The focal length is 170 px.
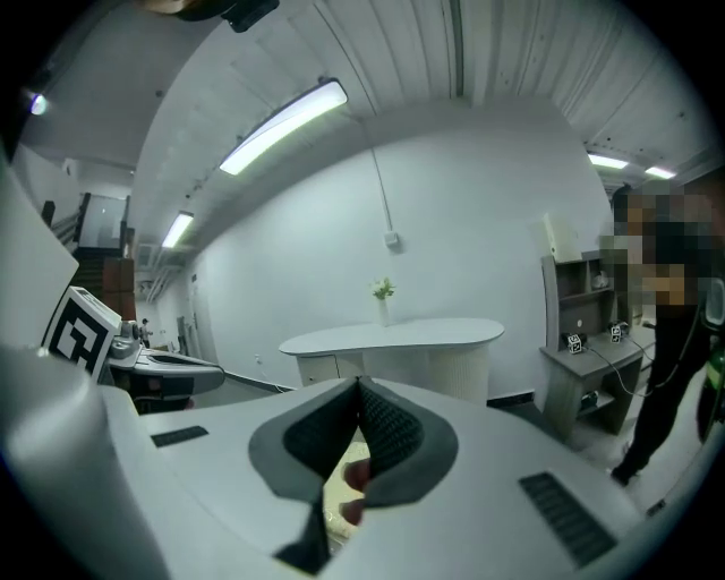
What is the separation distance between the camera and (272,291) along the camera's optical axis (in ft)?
5.010

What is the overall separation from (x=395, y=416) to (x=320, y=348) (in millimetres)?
758

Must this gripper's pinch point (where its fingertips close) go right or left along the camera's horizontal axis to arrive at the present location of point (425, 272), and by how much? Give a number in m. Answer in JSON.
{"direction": "right", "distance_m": 0.411}

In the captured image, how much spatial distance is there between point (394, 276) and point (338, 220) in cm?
61.5

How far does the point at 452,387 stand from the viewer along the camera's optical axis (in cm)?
61.6

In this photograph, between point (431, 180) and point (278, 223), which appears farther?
point (278, 223)

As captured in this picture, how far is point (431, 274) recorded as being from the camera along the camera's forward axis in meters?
1.053

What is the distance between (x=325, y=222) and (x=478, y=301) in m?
1.237

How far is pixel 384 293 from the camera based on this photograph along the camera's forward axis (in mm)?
1017

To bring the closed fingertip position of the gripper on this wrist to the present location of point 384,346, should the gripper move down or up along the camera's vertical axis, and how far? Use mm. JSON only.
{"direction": "down", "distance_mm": 172}

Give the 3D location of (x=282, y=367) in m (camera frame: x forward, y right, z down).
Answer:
(1.583, -0.823, 0.784)

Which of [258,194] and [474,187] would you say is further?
[258,194]

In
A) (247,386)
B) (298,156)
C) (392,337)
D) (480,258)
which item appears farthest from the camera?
(247,386)

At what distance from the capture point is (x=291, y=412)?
6.5cm

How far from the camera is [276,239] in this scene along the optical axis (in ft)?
4.844

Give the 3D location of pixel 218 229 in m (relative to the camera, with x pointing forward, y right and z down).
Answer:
(1.850, -1.971, -0.846)

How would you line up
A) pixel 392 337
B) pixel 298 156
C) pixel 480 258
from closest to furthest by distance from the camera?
pixel 392 337
pixel 480 258
pixel 298 156

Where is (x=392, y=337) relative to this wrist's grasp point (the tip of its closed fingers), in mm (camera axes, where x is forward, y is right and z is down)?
(683, 148, 164)

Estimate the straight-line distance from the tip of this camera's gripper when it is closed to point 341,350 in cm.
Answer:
65.1

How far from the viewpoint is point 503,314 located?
906 millimetres

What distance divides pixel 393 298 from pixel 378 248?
0.358 m

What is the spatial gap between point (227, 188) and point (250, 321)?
1.602 metres

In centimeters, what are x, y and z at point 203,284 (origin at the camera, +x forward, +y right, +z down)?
(209.5, -247.7, -10.1)

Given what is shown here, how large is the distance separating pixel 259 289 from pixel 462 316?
1.795 meters

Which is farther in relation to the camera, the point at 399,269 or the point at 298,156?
the point at 298,156

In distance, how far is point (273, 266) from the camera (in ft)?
4.939

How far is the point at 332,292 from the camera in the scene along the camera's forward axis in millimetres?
1305
